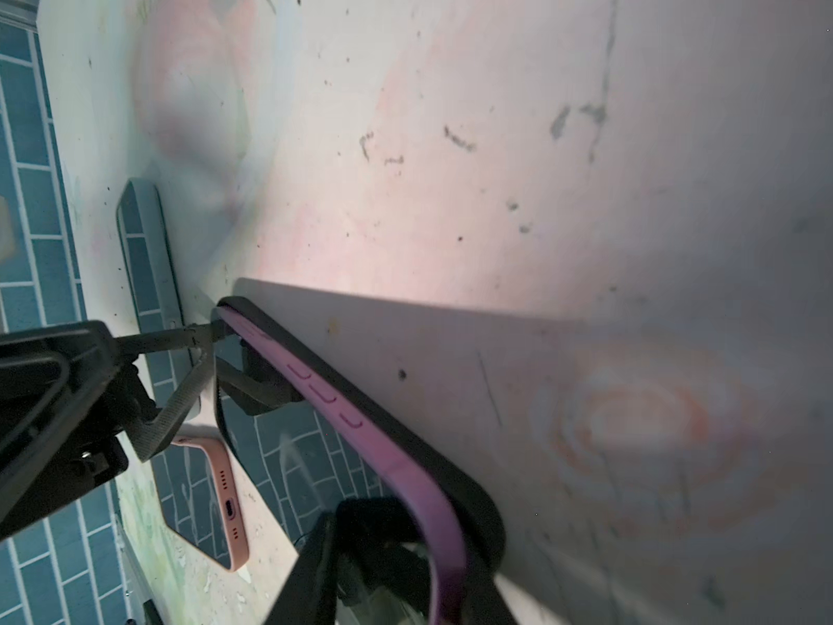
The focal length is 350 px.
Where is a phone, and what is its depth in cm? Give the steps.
Pixel: (192, 472)
Opposite edges: (186, 438), (211, 557)
Span in the image = sqrt((211 - 186)**2 + (557 - 438)**2) = 122 px
True span ~ 7.6 cm
Distance = focal length * true span / span in the image = 350 * 7.6 / 122 = 21.8 cm
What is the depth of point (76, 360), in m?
0.126
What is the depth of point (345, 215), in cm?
11.0
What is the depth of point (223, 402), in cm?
17.2
